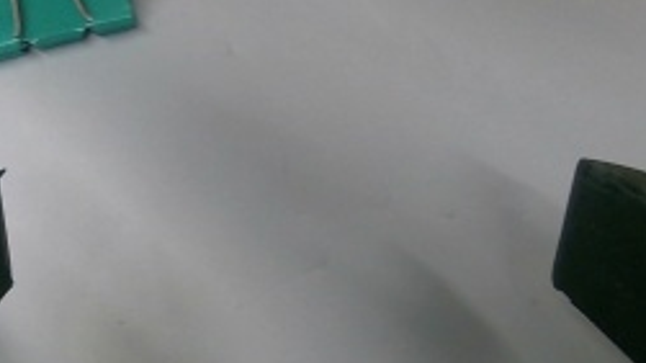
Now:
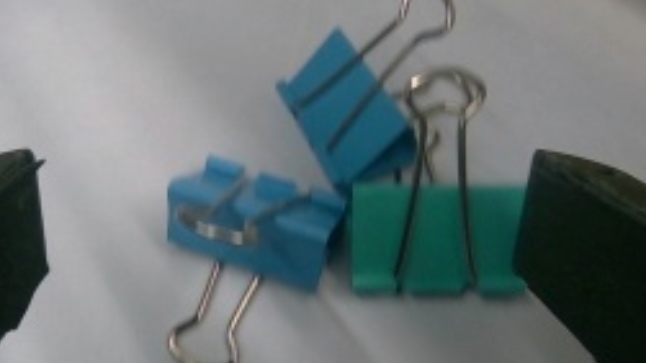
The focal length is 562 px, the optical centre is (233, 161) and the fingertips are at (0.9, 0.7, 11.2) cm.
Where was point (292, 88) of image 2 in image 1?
out of view
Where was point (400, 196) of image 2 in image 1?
out of view
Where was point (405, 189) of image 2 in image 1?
out of view
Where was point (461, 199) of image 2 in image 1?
out of view
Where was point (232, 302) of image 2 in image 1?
out of view
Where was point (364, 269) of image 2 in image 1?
out of view
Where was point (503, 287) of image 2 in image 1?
[117, 20]
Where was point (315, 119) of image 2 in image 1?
out of view
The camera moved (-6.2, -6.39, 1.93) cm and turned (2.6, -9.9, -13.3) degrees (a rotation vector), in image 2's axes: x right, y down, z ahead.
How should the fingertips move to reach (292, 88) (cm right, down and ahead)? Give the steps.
Match in image 1: out of view, so can't triangulate
Estimated depth ≈ 17.4 cm
Right of the camera = (x − centre x) × depth ÷ focal length = (292 − 233) × 17.4 ÷ 562 = 1.8 cm
Down from the camera = (y − centre y) × depth ÷ focal length = (88 − 161) × 17.4 ÷ 562 = -2.3 cm
From the fingertips = (right, down, depth) − fingertips = (1.8, -2.3, 17.4) − (0.9, 0.7, 11.2) = (0.9, -3.0, 6.2) cm
Between the fingers? no
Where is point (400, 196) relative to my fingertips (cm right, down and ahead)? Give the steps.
Match in image 1: out of view, so can't triangulate
Estimated depth ≈ 13.5 cm
Right of the camera = (x − centre x) × depth ÷ focal length = (400 − 233) × 13.5 ÷ 562 = 4.0 cm
Down from the camera = (y − centre y) × depth ÷ focal length = (196 − 161) × 13.5 ÷ 562 = 0.8 cm
From the fingertips = (right, down, depth) − fingertips = (4.0, 0.8, 13.5) − (0.9, 0.7, 11.2) = (3.1, 0.1, 2.3) cm
Between the fingers? no
